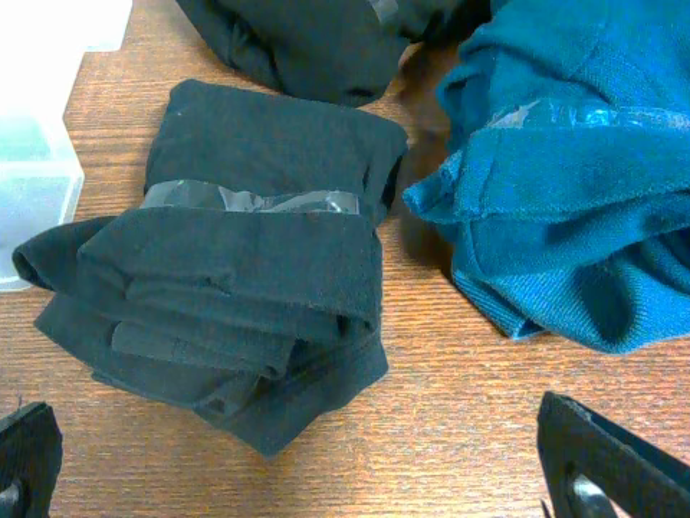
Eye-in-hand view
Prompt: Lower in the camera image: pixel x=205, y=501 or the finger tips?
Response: In the camera image, pixel x=205, y=501 appears lower than the finger tips.

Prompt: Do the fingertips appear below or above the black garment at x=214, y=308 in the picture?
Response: In the picture, the fingertips are below the black garment at x=214, y=308.

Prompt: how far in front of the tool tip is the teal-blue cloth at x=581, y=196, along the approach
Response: 0.079 metres ahead.

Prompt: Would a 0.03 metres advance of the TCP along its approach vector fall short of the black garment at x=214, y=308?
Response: Yep.

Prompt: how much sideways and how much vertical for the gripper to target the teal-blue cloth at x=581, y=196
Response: Jog 0.101 metres right and 0.025 metres up.

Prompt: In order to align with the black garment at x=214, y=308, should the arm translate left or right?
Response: Left!

